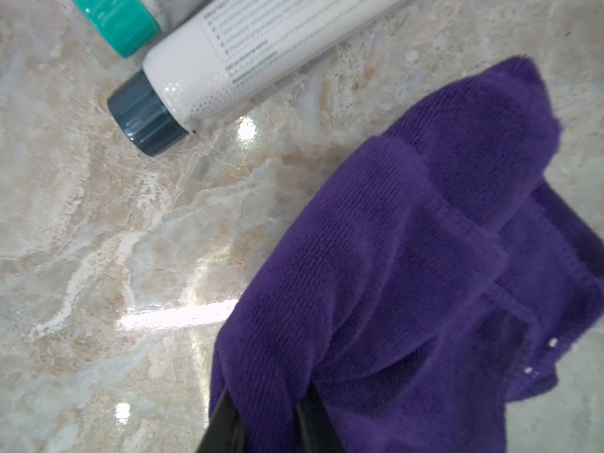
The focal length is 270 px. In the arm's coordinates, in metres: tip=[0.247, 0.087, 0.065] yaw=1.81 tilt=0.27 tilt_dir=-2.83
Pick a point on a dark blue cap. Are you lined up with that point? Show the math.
Dark blue cap: pixel (146, 120)
Spot straight below the gripper: (279, 381)
Offset right in the picture ≈ -0.052 m
Offset up in the picture ≈ 0.084 m
Picture right, in the arm's axes = (cos(yaw), sin(yaw)) = (cos(1.81), sin(1.81)) = (-0.237, 0.972)
Picture up, in the arm's axes = (-sin(yaw), cos(yaw)) = (-0.972, -0.237)
Move = offset right × picture right + offset up × picture up = -0.052 × (-0.237, 0.972) + 0.084 × (-0.972, -0.237) = (-0.069, -0.070) m
Target = tip + move = (0.247, 0.087) + (-0.069, -0.070) = (0.178, 0.017) m
Length of the move = √((-0.069)² + (-0.070)²) = 0.098 m
Lined up (within 0.02 m)? 0.098 ≥ 0.02, so no
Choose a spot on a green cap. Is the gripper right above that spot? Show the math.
Green cap: pixel (108, 2)
Spot straight below the gripper: (279, 381)
Offset right in the picture ≈ -0.062 m
Offset up in the picture ≈ 0.121 m
Picture right, in the arm's axes = (cos(yaw), sin(yaw)) = (cos(1.81), sin(1.81)) = (-0.237, 0.972)
Picture up, in the arm's axes = (-sin(yaw), cos(yaw)) = (-0.972, -0.237)
Move = offset right × picture right + offset up × picture up = -0.062 × (-0.237, 0.972) + 0.121 × (-0.972, -0.237) = (-0.103, -0.089) m
Target = tip + move = (0.247, 0.087) + (-0.103, -0.089) = (0.144, -0.002) m
Length of the move = √((-0.103)² + (-0.089)²) = 0.136 m
Lined up (within 0.02 m)? 0.136 ≥ 0.02, so no
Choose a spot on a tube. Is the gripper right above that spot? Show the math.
Tube: pixel (270, 24)
Spot straight below the gripper: (279, 381)
Offset right in the picture ≈ -0.004 m
Offset up in the picture ≈ 0.117 m
Picture right, in the arm's axes = (cos(yaw), sin(yaw)) = (cos(1.81), sin(1.81)) = (-0.237, 0.972)
Picture up, in the arm's axes = (-sin(yaw), cos(yaw)) = (-0.972, -0.237)
Move = offset right × picture right + offset up × picture up = -0.004 × (-0.237, 0.972) + 0.117 × (-0.972, -0.237) = (-0.113, -0.032) m
Target = tip + move = (0.247, 0.087) + (-0.113, -0.032) = (0.134, 0.055) m
Length of the move = √((-0.113)² + (-0.032)²) = 0.117 m
Lined up (within 0.02 m)? 0.117 ≥ 0.02, so no
